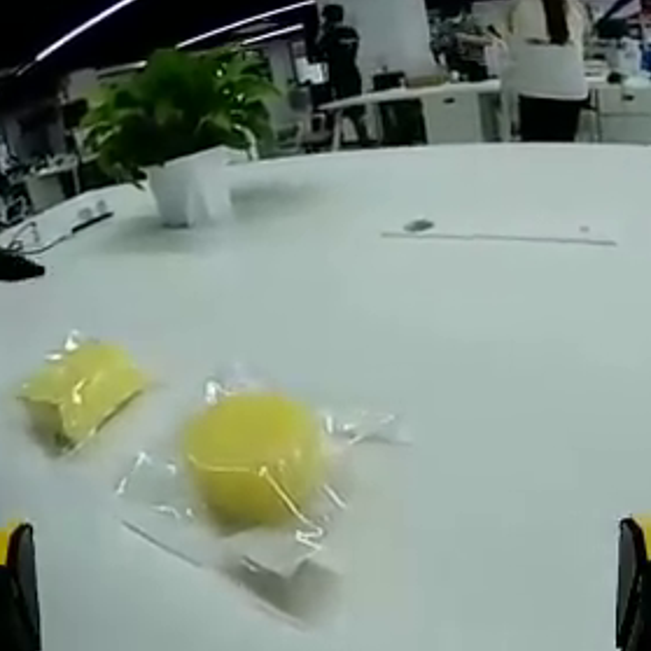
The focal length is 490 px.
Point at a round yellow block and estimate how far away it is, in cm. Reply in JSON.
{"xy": [255, 449], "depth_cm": 25.5}
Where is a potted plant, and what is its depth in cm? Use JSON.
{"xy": [166, 124], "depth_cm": 76.4}
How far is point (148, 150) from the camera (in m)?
0.80
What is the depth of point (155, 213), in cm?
119.6
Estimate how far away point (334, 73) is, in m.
4.92
